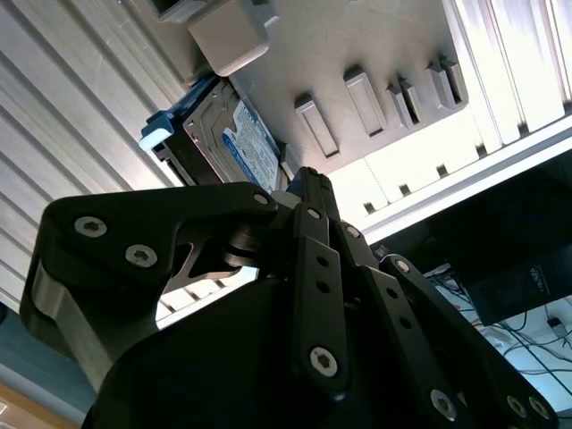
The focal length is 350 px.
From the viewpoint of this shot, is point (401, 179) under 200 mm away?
no
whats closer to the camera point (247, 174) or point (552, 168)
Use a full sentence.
Between point (247, 174) and point (552, 168), the one more in the foreground is point (247, 174).
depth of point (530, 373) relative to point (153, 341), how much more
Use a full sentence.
Point (530, 373) is more remote from the camera than point (153, 341) by 1498 mm.
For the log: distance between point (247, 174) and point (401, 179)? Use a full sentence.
Point (247, 174) and point (401, 179) sit about 198 mm from each other.
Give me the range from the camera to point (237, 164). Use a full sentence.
The distance from the camera to point (237, 164) comes out to 206 mm.
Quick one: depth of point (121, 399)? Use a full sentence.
The depth of point (121, 399) is 53 mm.
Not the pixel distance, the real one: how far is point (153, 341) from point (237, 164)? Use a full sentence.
distance from point (153, 341) to point (237, 164) is roughly 152 mm
